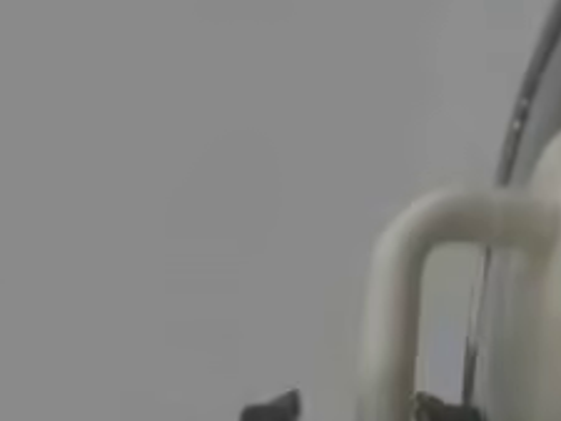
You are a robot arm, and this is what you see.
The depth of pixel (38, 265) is 50.5 centimeters.
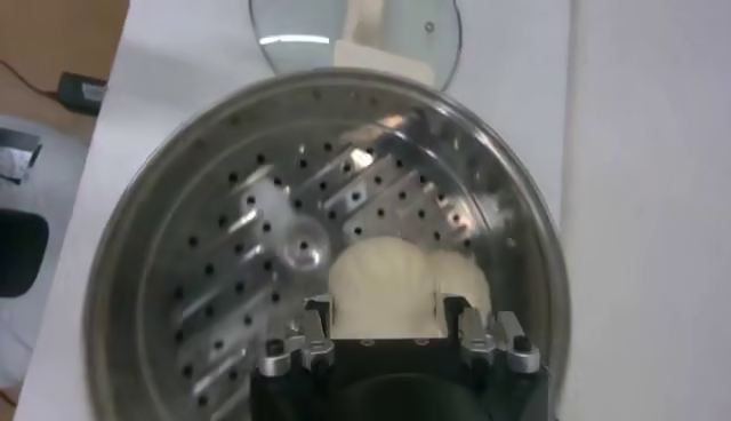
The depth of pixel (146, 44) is 42.5 centimeters.
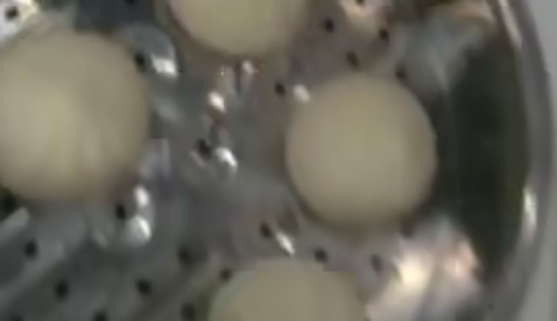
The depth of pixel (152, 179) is 32.7 centimeters.
